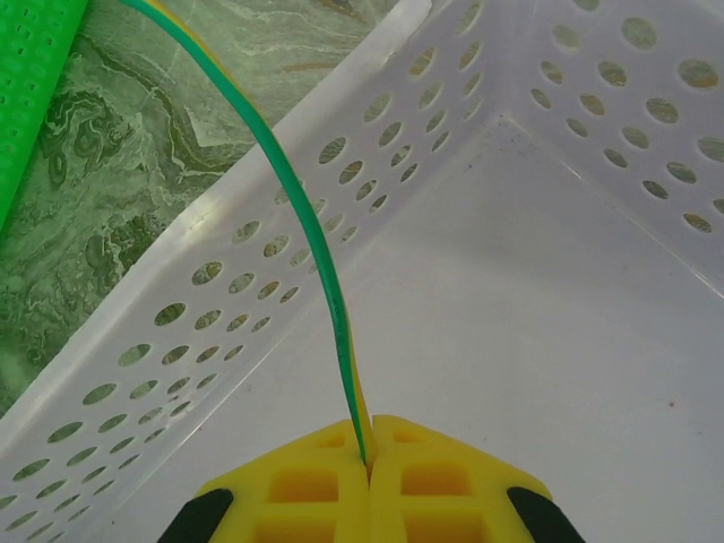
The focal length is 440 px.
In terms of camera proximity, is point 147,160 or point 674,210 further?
point 147,160

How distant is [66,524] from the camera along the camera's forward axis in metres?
0.168

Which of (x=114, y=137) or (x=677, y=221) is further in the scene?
(x=114, y=137)

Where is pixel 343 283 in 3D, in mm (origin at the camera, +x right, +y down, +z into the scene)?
(-8, 4, 170)

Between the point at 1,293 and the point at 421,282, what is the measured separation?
0.665ft

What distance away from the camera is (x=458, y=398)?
158mm

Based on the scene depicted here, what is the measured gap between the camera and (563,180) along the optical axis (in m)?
0.156

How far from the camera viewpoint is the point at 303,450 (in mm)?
76

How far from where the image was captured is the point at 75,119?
0.211 meters

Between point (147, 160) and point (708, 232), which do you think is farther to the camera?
point (147, 160)

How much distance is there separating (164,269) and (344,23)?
13.5 cm

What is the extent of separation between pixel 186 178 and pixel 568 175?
0.510 ft

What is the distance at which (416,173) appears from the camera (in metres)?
0.156

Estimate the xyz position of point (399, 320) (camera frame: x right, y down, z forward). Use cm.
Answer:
(1.4, 1.8, 16.5)

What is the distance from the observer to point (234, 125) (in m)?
0.186

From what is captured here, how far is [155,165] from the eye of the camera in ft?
0.649

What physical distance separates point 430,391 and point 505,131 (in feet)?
0.325

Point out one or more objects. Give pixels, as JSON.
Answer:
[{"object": "thin green-and-yellow cable", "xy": [308, 221]}]
